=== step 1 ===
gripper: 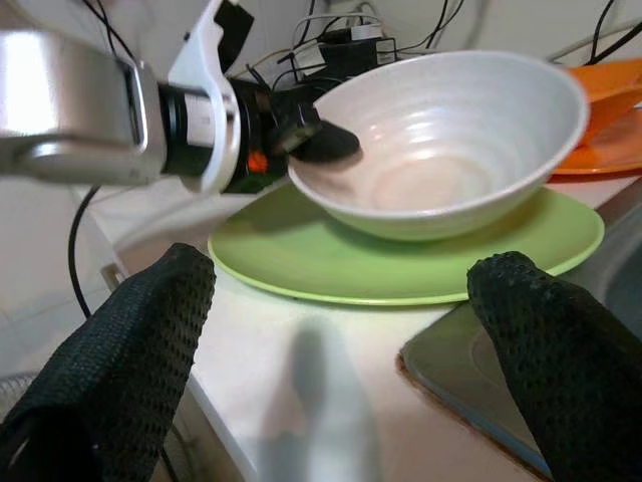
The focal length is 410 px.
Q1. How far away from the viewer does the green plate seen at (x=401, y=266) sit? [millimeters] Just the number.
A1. 228

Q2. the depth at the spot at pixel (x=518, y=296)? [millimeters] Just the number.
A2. 80

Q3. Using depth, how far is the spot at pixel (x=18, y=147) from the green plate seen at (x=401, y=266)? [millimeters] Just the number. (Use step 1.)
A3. 189

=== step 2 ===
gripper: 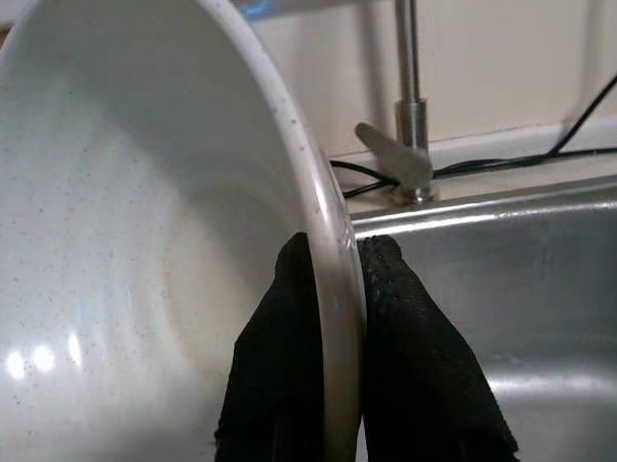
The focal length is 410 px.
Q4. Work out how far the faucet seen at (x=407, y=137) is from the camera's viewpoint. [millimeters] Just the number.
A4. 346

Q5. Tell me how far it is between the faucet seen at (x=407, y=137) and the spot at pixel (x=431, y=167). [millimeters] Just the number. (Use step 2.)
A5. 43

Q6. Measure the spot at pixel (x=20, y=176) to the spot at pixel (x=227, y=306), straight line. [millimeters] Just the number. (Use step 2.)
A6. 87

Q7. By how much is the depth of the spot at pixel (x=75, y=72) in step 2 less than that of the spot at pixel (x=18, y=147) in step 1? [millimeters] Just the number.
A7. 35

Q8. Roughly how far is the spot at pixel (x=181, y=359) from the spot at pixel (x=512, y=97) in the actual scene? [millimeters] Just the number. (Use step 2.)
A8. 392

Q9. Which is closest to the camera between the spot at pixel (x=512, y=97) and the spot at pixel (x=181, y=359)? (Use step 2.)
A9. spot at pixel (x=181, y=359)

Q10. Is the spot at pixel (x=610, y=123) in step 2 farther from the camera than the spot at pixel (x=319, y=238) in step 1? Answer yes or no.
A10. Yes

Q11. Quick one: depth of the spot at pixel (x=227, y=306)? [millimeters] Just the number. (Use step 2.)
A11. 149

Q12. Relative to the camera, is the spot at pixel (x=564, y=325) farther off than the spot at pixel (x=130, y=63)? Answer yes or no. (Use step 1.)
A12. No

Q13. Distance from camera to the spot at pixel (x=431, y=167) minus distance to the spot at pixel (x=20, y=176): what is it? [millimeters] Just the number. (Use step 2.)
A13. 173

